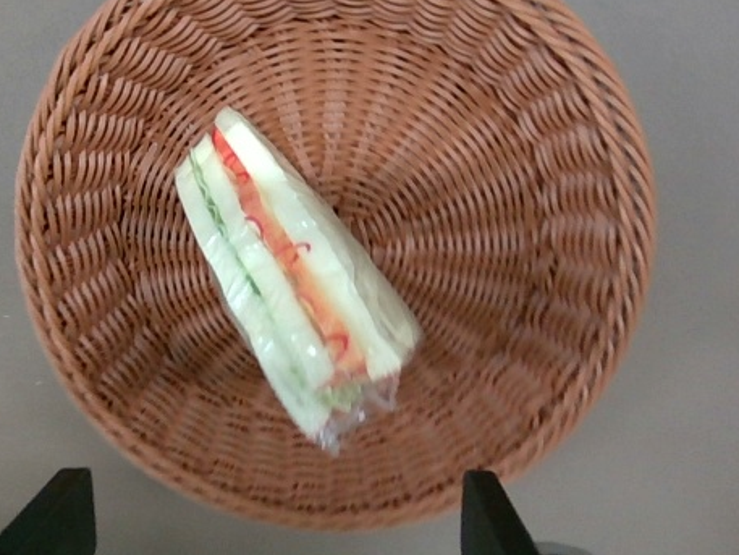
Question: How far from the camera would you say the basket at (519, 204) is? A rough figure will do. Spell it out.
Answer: Three hundred twenty-six millimetres.

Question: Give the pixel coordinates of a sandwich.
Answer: (291, 262)

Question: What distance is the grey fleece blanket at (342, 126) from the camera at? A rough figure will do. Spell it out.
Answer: No grey fleece blanket visible.

